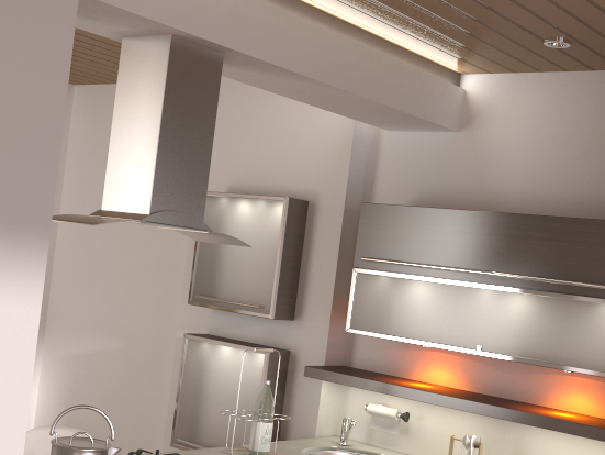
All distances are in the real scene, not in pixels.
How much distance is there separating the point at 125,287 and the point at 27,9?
10.9ft

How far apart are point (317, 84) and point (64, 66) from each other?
1.20 meters

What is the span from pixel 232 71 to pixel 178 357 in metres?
2.08

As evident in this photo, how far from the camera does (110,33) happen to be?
3.38 meters

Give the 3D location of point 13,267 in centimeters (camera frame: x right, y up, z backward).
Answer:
(-81, -11, -278)

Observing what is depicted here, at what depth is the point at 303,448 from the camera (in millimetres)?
4360

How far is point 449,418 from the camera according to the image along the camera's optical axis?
4384 mm

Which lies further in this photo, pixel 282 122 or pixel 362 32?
pixel 282 122

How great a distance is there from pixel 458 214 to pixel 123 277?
254 cm

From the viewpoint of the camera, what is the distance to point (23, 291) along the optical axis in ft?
9.20

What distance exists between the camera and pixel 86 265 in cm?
618

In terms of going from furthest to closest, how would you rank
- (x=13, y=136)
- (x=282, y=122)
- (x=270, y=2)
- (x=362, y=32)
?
(x=282, y=122), (x=362, y=32), (x=270, y=2), (x=13, y=136)

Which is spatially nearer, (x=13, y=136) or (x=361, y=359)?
(x=13, y=136)

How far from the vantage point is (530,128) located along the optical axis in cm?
429

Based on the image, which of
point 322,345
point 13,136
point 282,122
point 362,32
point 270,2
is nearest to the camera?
point 13,136

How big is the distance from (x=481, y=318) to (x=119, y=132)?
65.1 inches

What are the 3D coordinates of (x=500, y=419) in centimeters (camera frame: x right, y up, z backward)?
(87, -84, -422)

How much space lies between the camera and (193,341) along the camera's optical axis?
505 cm

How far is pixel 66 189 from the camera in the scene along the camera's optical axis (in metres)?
6.38

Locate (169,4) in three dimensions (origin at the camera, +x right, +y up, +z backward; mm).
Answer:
(-419, 702, -3147)

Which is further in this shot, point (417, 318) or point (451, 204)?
point (451, 204)

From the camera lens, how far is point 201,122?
11.1 ft

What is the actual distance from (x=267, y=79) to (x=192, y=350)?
5.77ft
